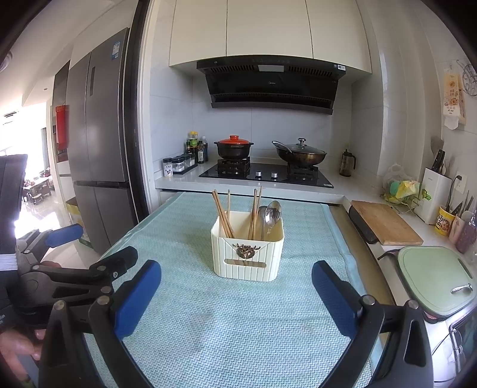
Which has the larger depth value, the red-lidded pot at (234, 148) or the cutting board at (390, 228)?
red-lidded pot
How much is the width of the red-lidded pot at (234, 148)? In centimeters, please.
19.8
